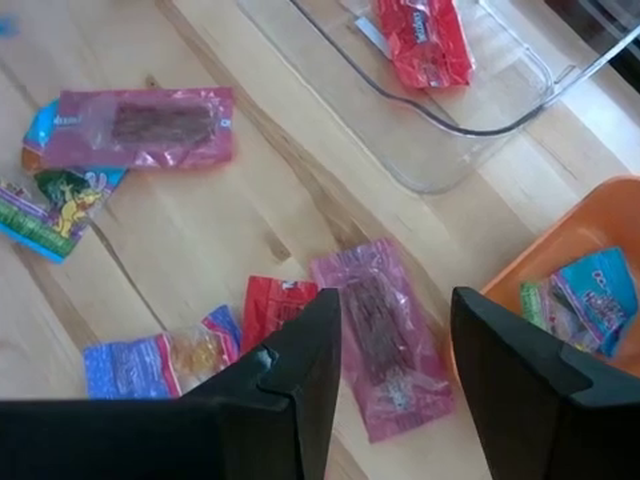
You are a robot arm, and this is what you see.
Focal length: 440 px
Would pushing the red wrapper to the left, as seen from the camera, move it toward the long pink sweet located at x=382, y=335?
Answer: no
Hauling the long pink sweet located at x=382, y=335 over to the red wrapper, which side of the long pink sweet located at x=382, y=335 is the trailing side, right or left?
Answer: right
